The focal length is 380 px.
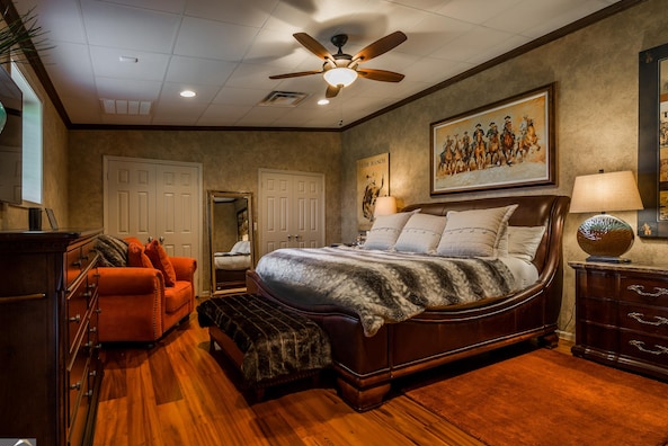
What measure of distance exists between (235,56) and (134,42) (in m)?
0.85

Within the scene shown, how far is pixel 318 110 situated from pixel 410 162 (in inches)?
60.3

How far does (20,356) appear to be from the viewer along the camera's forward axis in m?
1.07

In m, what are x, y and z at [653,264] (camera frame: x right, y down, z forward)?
(2.38, 0.31, 2.89)

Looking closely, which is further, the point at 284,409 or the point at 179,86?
the point at 179,86

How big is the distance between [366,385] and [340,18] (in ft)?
8.83

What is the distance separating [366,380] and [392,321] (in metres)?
0.37

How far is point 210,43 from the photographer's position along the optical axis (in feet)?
10.6

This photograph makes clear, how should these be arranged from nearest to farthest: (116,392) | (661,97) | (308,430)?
1. (308,430)
2. (116,392)
3. (661,97)

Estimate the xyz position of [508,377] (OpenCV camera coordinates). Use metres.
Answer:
(1.20, 1.07, 2.66)

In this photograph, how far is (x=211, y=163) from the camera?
19.4ft

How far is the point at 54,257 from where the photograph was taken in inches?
43.0

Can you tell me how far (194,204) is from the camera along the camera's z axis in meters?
5.79

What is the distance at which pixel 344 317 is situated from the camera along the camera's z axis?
2378mm

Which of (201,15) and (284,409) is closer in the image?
(284,409)

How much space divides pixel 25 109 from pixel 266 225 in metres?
3.56

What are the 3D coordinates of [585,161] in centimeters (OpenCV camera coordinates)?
(217, -53, 335)

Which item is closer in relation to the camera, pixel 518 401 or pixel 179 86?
pixel 518 401

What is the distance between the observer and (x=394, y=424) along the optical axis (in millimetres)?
2075

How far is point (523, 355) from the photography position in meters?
3.11

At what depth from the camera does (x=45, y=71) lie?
11.5 feet

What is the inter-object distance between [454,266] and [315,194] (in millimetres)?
4118

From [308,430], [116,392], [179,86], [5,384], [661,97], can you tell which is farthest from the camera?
[179,86]
